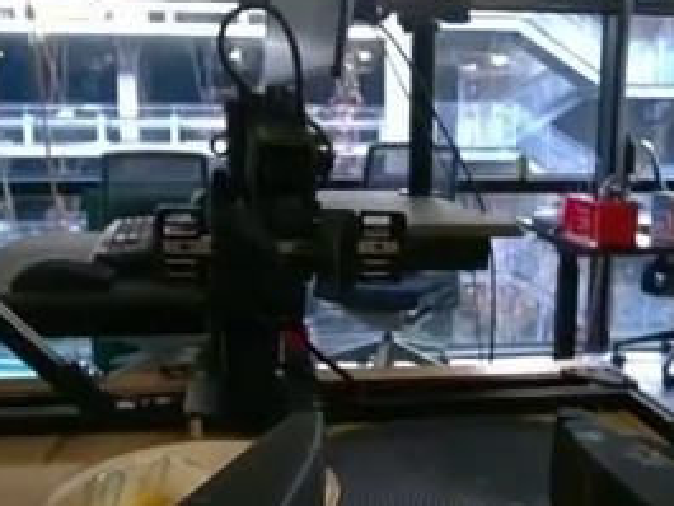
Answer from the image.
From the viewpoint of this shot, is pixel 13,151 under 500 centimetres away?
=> yes
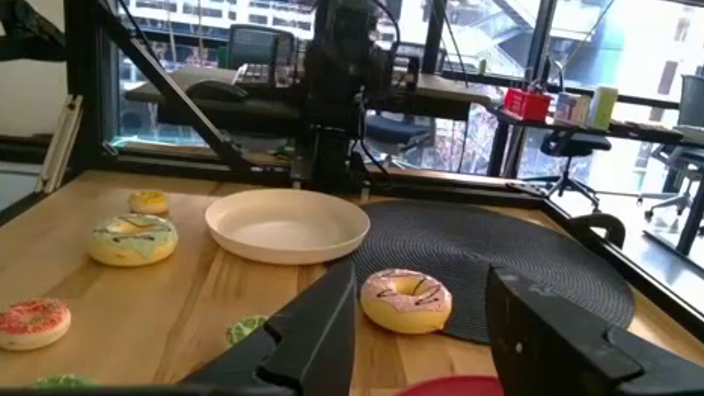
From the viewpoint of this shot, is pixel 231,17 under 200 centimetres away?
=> no
